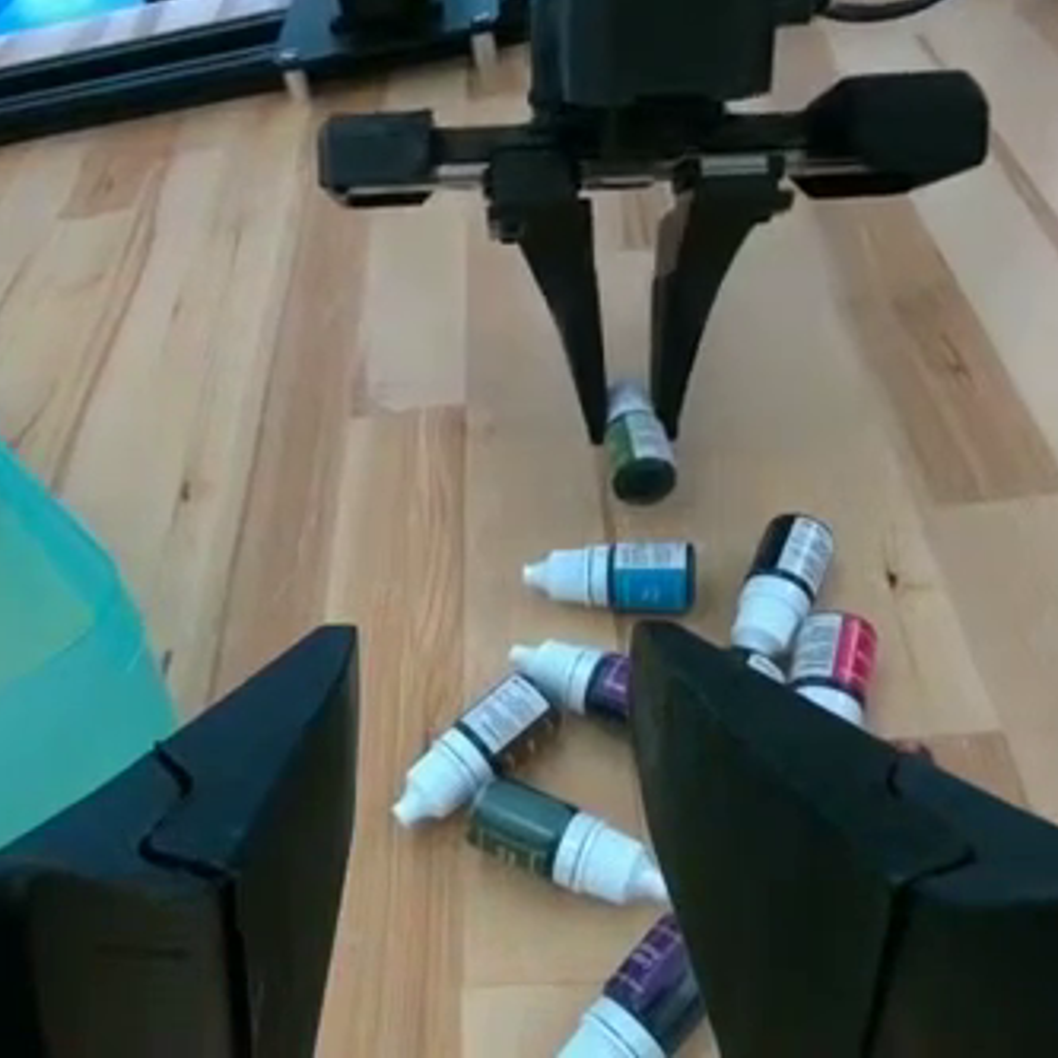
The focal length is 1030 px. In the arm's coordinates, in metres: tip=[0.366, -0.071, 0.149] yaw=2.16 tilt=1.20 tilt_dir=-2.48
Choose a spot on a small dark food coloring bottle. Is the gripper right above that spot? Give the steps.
Small dark food coloring bottle: at (509, 722)
Where the gripper would land: below the picture
Gap right in the picture ≈ -0.008 m
Gap up in the picture ≈ 0.087 m
Picture right, in the arm's axes = (cos(yaw), sin(yaw)) = (cos(2.16), sin(2.16)) = (-0.556, 0.831)
Picture up, in the arm's axes = (-sin(yaw), cos(yaw)) = (-0.831, -0.556)
Move = gap right * picture right + gap up * picture up = -0.008 * (-0.556, 0.831) + 0.087 * (-0.831, -0.556) = (-0.068, -0.055) m
Goal = tip + move = (0.366, -0.071) + (-0.068, -0.055) = (0.298, -0.126) m
Length of the move = sqrt((-0.068)^2 + (-0.055)^2) = 0.087 m
Lined up (within 0.02 m)? 0.087 >= 0.02, so no
